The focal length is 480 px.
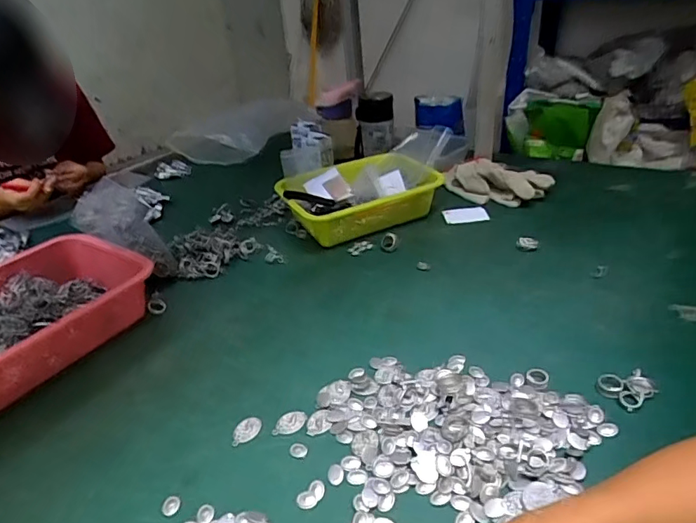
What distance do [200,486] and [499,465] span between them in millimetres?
276

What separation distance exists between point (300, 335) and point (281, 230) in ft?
1.01

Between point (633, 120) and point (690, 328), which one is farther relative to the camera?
point (633, 120)

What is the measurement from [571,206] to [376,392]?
0.54 metres

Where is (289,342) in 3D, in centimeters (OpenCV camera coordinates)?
(-7.5, 10.5, 62.4)

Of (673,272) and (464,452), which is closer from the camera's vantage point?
(464,452)

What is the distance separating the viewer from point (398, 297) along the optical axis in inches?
26.72

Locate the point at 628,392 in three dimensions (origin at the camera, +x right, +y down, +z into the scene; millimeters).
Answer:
(283, 132, 483)

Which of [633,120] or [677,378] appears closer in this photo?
[677,378]

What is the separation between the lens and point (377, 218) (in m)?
0.83

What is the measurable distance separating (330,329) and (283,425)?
0.16 meters

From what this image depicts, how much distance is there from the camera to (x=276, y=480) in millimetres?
450

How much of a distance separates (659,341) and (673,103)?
1.53 m

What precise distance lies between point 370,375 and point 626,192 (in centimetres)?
65.4

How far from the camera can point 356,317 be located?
65.4 centimetres

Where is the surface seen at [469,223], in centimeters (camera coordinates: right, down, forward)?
(21.4, -6.7, 85.1)

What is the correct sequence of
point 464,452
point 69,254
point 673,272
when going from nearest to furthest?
point 464,452
point 673,272
point 69,254

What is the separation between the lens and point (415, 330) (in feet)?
2.02

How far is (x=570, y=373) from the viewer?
51.9 cm

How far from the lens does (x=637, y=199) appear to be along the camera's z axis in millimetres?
878

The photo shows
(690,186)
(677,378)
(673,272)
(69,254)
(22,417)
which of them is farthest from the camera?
(690,186)

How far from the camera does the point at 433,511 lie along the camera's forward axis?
1.343 ft

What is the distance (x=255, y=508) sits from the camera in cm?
42.8
